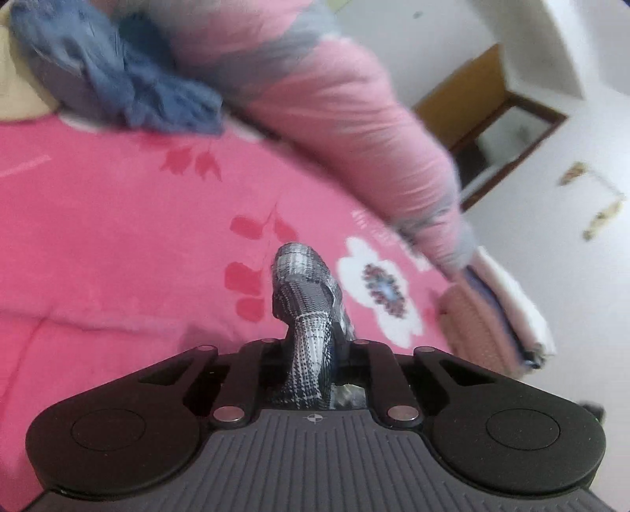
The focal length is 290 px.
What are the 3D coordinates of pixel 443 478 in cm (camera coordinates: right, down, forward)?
(2.5, 4.2, 4.1)

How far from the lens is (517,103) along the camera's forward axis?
200.1cm

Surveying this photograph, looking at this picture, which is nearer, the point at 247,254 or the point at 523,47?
the point at 247,254

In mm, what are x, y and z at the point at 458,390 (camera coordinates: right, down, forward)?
(39, 36, 68)

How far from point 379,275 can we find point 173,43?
549mm

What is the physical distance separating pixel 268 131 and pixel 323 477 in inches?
23.52

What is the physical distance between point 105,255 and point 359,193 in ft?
2.012

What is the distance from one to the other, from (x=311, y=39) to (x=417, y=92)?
2165mm

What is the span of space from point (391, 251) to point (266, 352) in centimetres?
63.3

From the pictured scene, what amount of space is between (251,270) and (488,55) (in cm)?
253.0

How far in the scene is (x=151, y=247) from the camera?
21.1cm

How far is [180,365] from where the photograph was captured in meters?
0.080

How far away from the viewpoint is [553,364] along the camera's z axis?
109.7 cm

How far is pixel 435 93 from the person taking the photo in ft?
6.354

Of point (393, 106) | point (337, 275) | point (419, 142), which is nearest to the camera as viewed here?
point (337, 275)

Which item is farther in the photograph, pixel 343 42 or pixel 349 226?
pixel 349 226

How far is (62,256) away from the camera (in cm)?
14.0

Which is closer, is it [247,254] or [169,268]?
[169,268]

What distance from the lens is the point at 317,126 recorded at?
51.6 cm

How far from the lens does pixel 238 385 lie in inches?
2.87

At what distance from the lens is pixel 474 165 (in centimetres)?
264.1

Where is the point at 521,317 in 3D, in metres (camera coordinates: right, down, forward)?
(0.428, 0.121, 0.501)

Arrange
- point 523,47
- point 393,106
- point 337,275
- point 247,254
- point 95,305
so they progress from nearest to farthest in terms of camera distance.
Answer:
point 95,305, point 247,254, point 337,275, point 393,106, point 523,47
